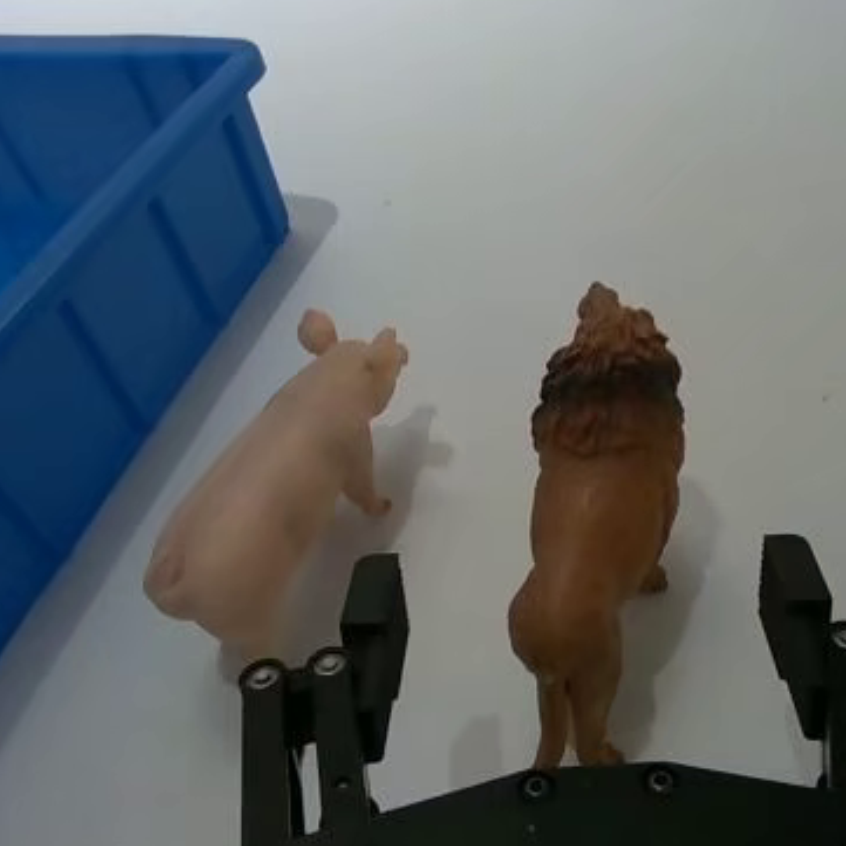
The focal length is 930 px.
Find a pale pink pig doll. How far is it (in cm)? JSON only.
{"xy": [240, 535], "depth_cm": 19.7}
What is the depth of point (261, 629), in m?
0.205
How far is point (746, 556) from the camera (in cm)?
23.6
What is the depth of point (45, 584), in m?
0.247
